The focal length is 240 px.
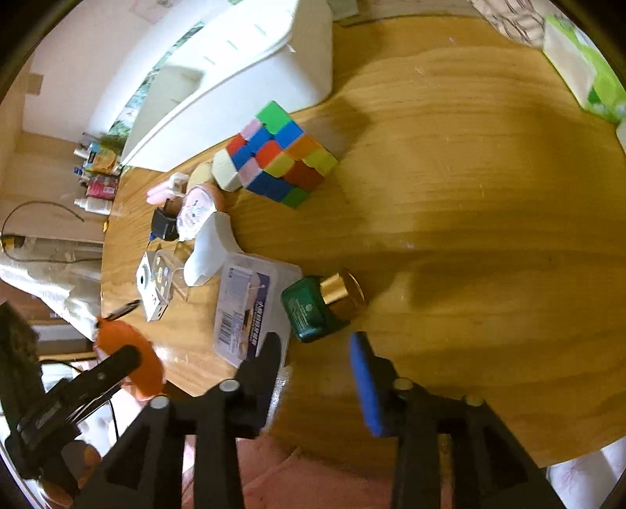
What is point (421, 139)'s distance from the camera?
0.502ft

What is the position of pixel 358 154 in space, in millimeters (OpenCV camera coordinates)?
(33, -99, 176)

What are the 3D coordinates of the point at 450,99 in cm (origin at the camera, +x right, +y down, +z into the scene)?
(11.3, -14.9, 13.9)

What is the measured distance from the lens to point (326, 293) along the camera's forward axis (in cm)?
14.7

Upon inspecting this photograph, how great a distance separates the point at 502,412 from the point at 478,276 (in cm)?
11.0

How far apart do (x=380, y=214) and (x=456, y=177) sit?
0.214 ft

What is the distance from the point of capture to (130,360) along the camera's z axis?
0.122m

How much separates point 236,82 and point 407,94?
0.492 feet

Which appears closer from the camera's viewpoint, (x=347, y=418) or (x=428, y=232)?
(x=428, y=232)

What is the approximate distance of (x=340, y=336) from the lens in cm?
18.2

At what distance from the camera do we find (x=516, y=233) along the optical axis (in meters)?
0.123

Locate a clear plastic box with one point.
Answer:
(250, 309)

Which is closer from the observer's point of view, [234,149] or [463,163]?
[463,163]

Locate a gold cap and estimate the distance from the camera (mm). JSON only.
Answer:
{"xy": [340, 294], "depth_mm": 144}

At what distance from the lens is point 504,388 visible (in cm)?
12.2

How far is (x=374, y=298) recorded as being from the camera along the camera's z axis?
6.71 inches

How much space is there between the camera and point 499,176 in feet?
0.417

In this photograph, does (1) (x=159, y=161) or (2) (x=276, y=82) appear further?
(1) (x=159, y=161)

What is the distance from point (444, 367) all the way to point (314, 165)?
178 millimetres
